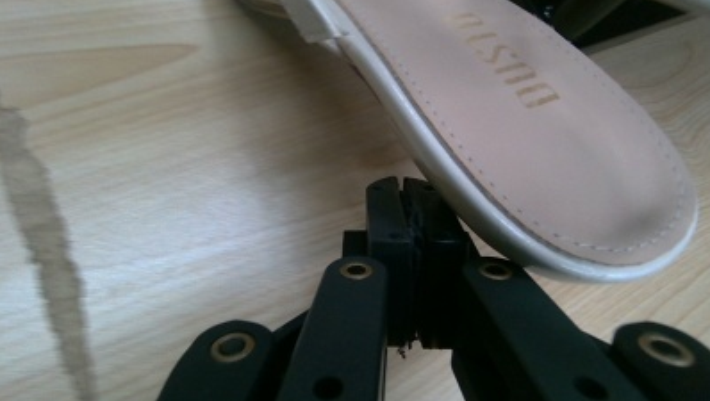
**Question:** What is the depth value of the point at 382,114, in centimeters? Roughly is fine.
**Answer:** 14 cm

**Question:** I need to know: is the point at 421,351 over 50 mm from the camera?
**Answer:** Yes

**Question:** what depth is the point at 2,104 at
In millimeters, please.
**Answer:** 103 mm

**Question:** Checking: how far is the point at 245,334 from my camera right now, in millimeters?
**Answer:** 62 mm

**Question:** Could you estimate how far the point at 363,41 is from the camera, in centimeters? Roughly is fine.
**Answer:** 9 cm

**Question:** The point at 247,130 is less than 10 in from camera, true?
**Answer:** Yes

